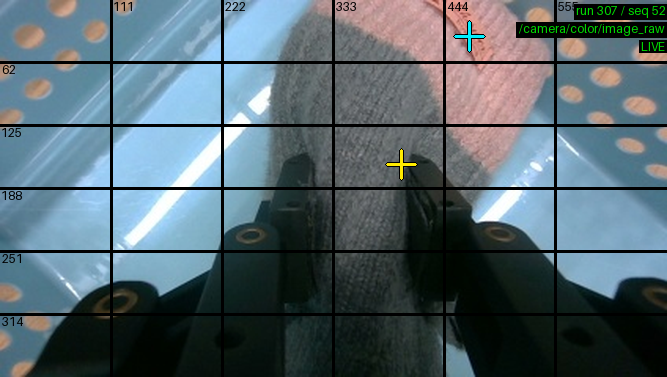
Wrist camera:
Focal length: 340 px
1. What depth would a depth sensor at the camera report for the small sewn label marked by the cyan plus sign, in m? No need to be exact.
0.11 metres
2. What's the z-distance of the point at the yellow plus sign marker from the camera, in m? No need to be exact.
0.10 metres
